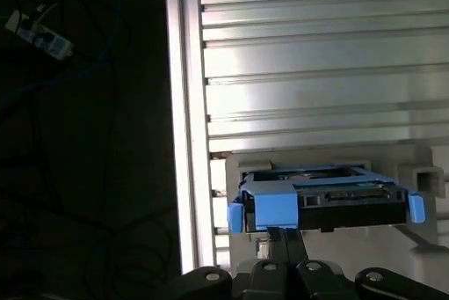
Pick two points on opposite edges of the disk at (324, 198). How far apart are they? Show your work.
Real span: about 11.5 cm
Edges: (229, 204), (420, 193)
Span in the image = sqrt((420 - 229)^2 + (204 - 193)^2) = 191 px
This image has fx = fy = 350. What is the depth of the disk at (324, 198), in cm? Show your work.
Depth = focal length * real span / span in the image = 350 * 11.5 / 191 = 21.1 cm
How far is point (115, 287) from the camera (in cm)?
118.1
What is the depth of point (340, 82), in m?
0.371
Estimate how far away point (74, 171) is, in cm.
117.8
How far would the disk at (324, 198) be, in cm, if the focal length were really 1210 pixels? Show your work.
Depth = focal length * real span / span in the image = 1210 * 11.5 / 191 = 72.9 cm
